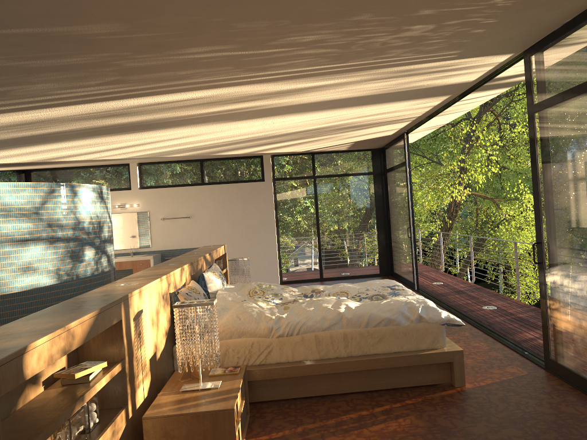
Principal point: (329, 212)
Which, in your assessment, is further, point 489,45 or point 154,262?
point 154,262

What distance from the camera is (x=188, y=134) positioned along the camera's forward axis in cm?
420

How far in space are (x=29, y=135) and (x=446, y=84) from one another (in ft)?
10.9

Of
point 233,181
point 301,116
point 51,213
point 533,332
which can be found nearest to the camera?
point 51,213

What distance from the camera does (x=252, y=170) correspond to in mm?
9617

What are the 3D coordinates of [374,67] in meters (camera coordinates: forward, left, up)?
(3.36, -0.30, 0.96)

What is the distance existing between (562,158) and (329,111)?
6.63 feet

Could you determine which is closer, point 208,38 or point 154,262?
point 208,38

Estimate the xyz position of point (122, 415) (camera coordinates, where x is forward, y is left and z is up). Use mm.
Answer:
(2553, 1039, -1025)

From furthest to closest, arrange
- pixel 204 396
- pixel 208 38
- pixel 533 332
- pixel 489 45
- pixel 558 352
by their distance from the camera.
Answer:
pixel 533 332 > pixel 558 352 > pixel 489 45 > pixel 204 396 > pixel 208 38

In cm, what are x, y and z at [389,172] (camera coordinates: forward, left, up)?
(933, -112, 73)

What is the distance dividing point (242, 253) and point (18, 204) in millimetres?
5798

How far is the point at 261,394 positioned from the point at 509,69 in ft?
11.5

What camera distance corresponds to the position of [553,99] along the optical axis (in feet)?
11.6

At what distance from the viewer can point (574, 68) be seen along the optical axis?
3287 millimetres

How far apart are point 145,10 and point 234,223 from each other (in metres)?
7.86

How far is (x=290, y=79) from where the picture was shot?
3.18 metres

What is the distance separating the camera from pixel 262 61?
267 cm

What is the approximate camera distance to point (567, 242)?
3.51 m

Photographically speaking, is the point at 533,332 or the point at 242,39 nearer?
the point at 242,39

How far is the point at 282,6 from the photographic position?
2015 mm

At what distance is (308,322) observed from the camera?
3.75 m

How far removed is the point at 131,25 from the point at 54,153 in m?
2.28
